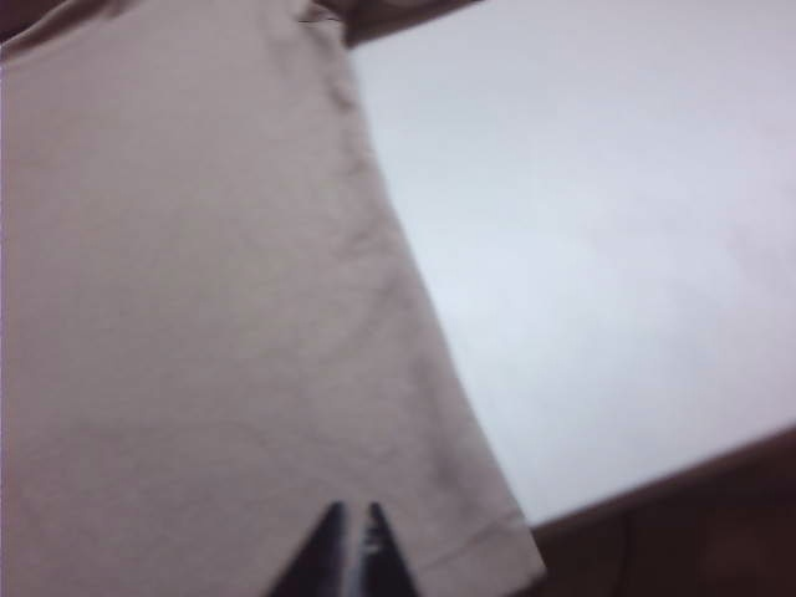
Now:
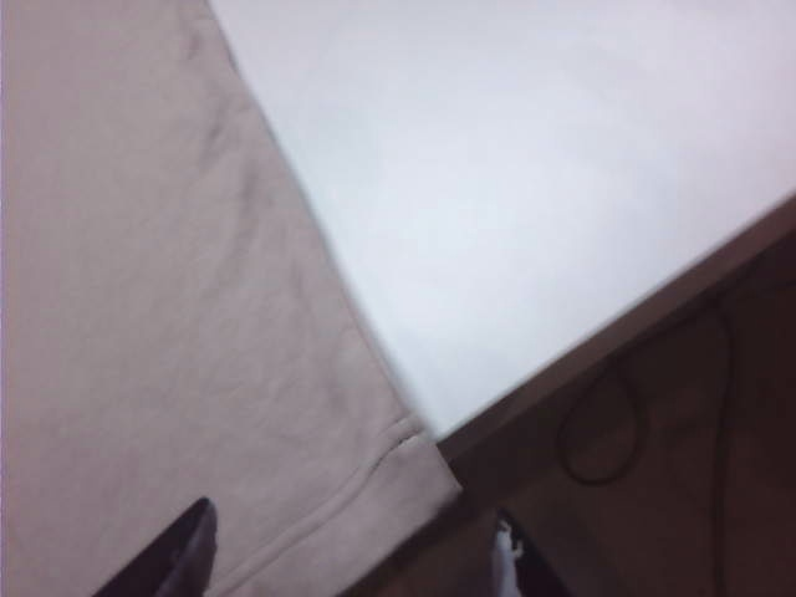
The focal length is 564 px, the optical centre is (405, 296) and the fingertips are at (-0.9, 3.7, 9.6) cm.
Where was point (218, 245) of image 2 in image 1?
[344, 323]
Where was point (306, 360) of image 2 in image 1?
[416, 435]
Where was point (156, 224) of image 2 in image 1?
[282, 289]
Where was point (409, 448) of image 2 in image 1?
[514, 525]
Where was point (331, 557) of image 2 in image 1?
out of view
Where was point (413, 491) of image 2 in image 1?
[517, 560]
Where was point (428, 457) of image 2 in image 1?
[531, 535]
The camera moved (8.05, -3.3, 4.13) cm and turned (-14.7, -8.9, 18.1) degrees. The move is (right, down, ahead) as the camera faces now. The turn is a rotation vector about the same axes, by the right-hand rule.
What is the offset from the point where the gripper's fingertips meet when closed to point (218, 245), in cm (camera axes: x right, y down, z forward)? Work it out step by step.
In image 1: (344, 323)
Lens distortion: small
Without the rotation = (344, 323) rotated by (14.7, 8.9, -18.1) degrees = (419, 183)
Disparity in x = 419 - 218 = 201 px
Pixels from centre = 419 - 405 = 14 px
Depth = (focal length · move right - pixels from centre · move ahead) / disparity = (564 · 8.05 - 14 · 4.13) / 201 = (4540.2 - 57.82) / 201 = 4482.38 / 201 = 22.3 cm
Right of the camera = (x - centre x) · depth / focal length = (218 - 405) · 22.3 / 564 = -7.4 cm
Down from the camera = (y - centre y) · depth / focal length = (245 - 296) · 22.3 / 564 = -2.0 cm
Offset = (right, down, depth) - fingertips = (-7.4, -2.0, 22.3) - (-0.9, 3.7, 9.6) = (-6.5, -5.7, 12.7) cm
Is that point where the fingertips would close? no
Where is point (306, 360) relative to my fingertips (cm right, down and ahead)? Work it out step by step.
In image 1: (416, 435)
Lens distortion: small
Without the rotation = (416, 435) rotated by (14.7, 8.9, -18.1) degrees = (522, 267)
Disparity in x = 522 - 306 = 216 px
Pixels from centre = 522 - 405 = 117 px
Depth = (focal length · move right - pixels from centre · move ahead) / disparity = (564 · 8.05 - 117 · 4.13) / 216 = (4540.2 - 483.21) / 216 = 4056.99 / 216 = 18.8 cm
Right of the camera = (x - centre x) · depth / focal length = (306 - 405) · 18.8 / 564 = -3.3 cm
Down from the camera = (y - centre y) · depth / focal length = (360 - 296) · 18.8 / 564 = 2.1 cm
Offset = (right, down, depth) - fingertips = (-3.3, 2.1, 18.8) - (-0.9, 3.7, 9.6) = (-2.4, -1.6, 9.2) cm
Is that point where the fingertips would close? no
